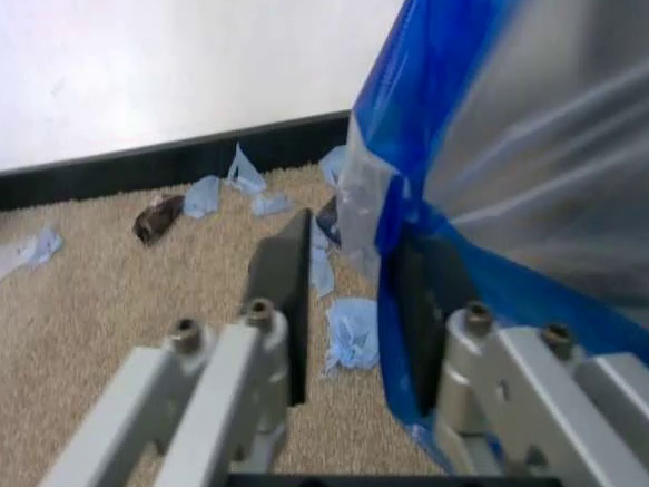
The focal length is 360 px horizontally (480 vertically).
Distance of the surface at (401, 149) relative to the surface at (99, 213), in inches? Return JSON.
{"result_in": 19.8}
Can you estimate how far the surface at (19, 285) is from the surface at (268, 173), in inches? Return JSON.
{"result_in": 12.5}
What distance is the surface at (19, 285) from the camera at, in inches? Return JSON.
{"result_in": 16.8}
